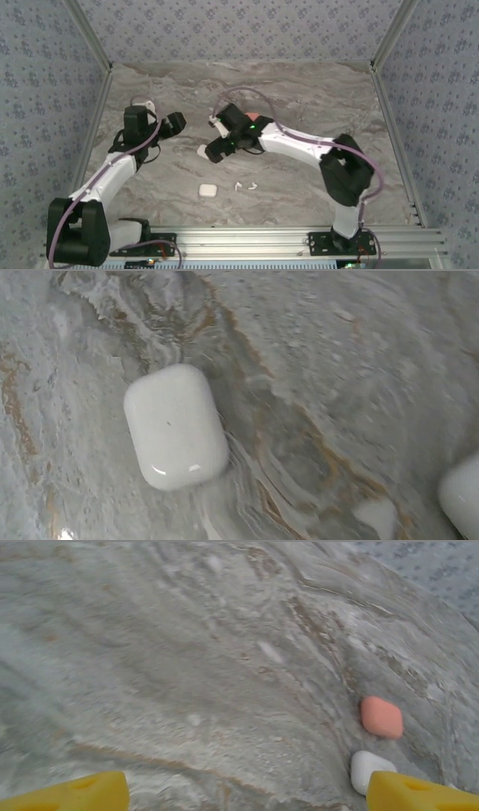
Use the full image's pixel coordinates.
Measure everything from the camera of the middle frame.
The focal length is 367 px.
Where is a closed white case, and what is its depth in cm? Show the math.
Location: (175, 426)
Endpoints: (159, 370), (192, 485)
Apparent size = √((192 - 159)² + (485 - 370)²) = 120 px
Actual size ≈ 5.8 cm
Distance from the camera = focal length · actual size / apparent size = 367 · 5.8 / 120 = 17.7 cm
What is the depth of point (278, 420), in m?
0.186
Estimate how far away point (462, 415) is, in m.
0.174
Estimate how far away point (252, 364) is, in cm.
19.1
